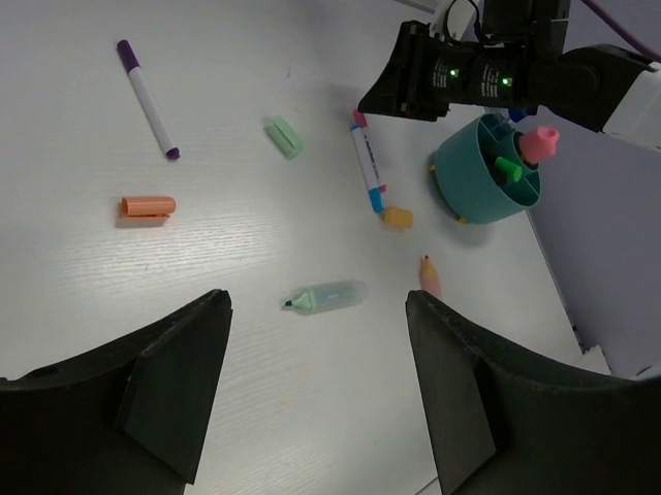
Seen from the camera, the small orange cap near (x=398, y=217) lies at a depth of 512 millimeters.
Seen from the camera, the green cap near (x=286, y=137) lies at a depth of 447 millimeters.
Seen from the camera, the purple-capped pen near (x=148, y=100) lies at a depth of 374 millimeters.
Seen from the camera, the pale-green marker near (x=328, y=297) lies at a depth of 417 millimeters.
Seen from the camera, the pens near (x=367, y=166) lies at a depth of 524 millimeters.
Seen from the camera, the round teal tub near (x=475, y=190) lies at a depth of 540 millimeters.
